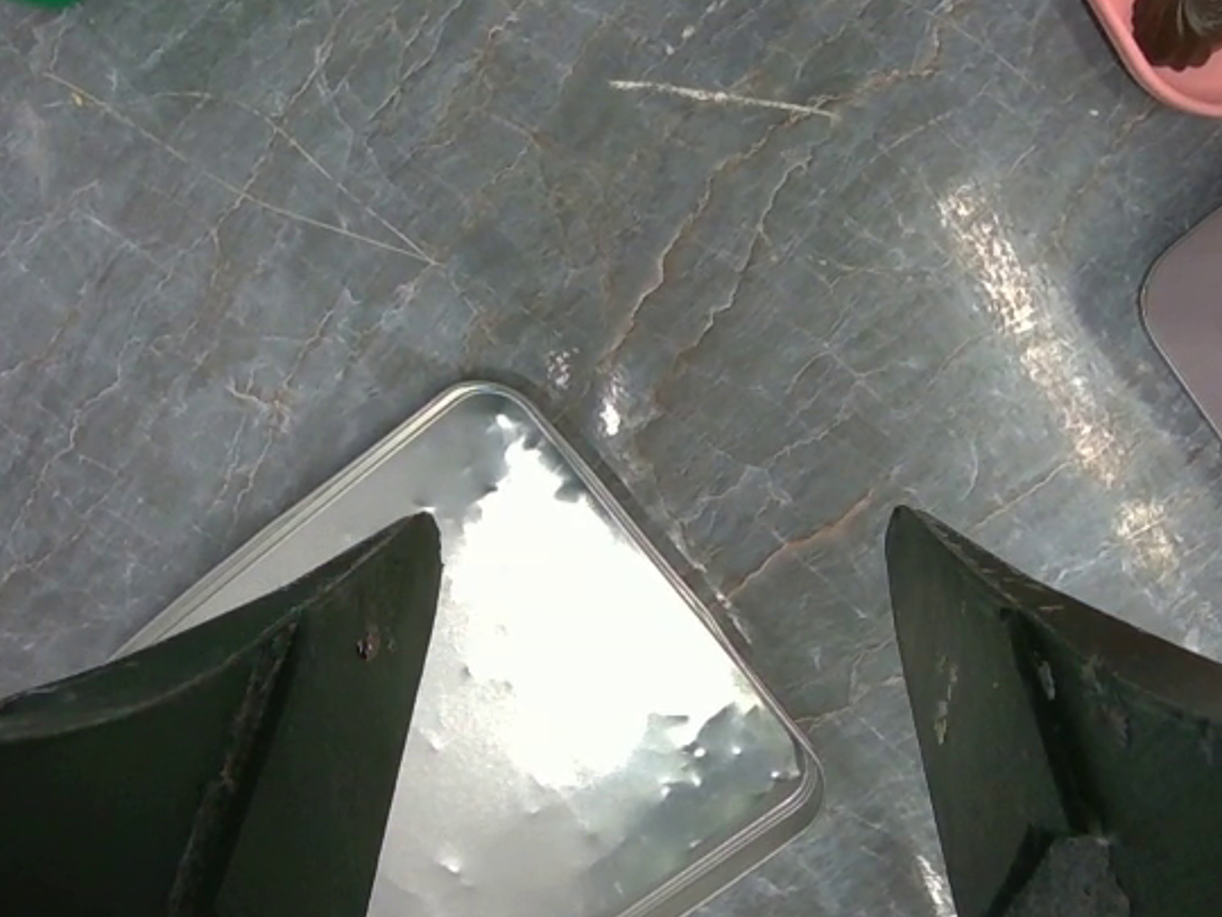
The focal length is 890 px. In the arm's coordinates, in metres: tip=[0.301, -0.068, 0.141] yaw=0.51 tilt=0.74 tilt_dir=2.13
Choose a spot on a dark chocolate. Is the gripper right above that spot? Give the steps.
Dark chocolate: at (1189, 10)
Spot straight below the gripper: (684, 423)
Error right in the picture ~ 0.137 m
Error up in the picture ~ 0.116 m
Picture right, in the arm's axes = (cos(yaw), sin(yaw)) = (cos(0.51), sin(0.51)) = (0.873, 0.488)
Picture up, in the arm's axes = (-sin(yaw), cos(yaw)) = (-0.488, 0.873)
Move = error right * picture right + error up * picture up = 0.137 * (0.873, 0.488) + 0.116 * (-0.488, 0.873) = (0.063, 0.168) m
Goal = tip + move = (0.301, -0.068) + (0.063, 0.168) = (0.364, 0.100) m
Distance to move = sqrt(0.063**2 + 0.168**2) = 0.179 m
Lined up (within 0.02 m)? 0.179 >= 0.02, so no
